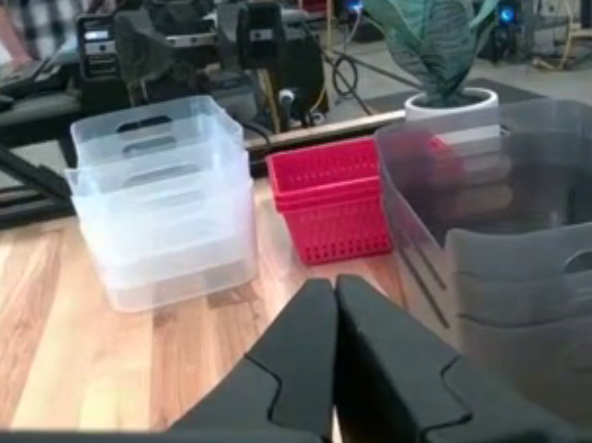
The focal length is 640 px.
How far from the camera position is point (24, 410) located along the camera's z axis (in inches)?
16.13

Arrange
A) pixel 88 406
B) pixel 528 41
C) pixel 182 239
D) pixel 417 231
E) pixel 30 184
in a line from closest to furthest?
pixel 417 231 → pixel 88 406 → pixel 182 239 → pixel 30 184 → pixel 528 41

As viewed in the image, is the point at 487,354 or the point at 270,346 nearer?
the point at 270,346

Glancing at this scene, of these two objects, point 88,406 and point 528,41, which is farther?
point 528,41

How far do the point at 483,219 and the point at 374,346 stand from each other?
39.8 cm

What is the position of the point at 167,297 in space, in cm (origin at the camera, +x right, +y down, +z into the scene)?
(-10.6, 6.2, 52.0)

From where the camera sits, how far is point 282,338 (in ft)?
0.264

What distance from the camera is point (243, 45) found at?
567 mm

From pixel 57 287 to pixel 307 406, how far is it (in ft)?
1.831

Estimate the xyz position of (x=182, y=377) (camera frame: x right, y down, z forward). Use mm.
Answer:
(-76, 103, 422)

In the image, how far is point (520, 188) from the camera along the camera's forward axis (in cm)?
45.9

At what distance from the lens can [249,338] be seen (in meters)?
0.456

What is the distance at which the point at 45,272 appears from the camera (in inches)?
24.11

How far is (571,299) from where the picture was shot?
0.913 feet

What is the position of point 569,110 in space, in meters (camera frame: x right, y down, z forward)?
(0.187, -0.077, 0.440)

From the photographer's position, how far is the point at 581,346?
28.9 cm

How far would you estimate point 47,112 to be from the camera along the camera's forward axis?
124.3cm

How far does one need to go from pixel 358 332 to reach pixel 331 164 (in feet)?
1.738

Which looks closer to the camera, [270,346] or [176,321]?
[270,346]

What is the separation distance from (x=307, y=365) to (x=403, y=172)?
0.397 meters

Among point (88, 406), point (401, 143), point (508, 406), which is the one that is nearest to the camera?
point (508, 406)

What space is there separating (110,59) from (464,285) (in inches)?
15.67

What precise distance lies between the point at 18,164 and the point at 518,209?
1.899 ft
